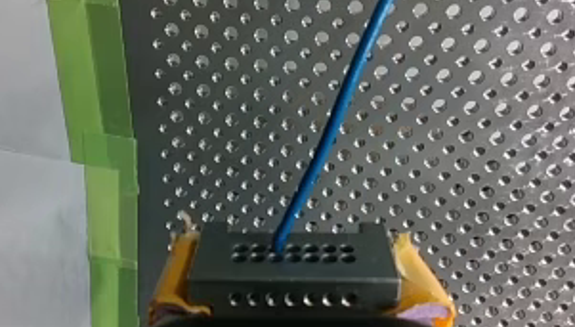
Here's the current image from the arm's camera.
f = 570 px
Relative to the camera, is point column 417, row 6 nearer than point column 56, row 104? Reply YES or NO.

YES

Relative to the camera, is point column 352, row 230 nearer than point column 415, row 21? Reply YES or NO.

NO

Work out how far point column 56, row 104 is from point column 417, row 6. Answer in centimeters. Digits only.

25.9

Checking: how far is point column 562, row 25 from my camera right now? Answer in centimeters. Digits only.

35.3

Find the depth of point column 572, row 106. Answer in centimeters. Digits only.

37.2

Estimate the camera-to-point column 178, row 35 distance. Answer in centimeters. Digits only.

38.4

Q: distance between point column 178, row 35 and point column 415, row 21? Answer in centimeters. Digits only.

15.4

